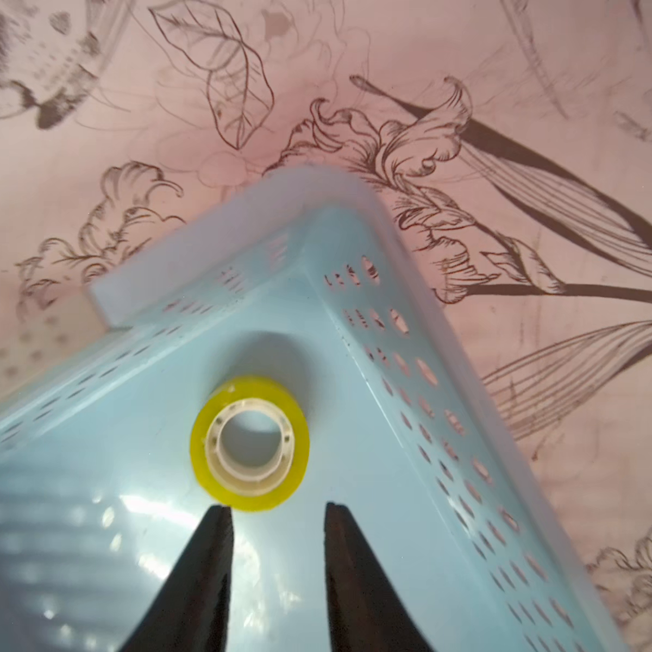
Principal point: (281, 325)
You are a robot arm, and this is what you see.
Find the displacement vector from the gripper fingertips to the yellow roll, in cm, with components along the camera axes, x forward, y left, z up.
(5.4, 1.4, -1.3)
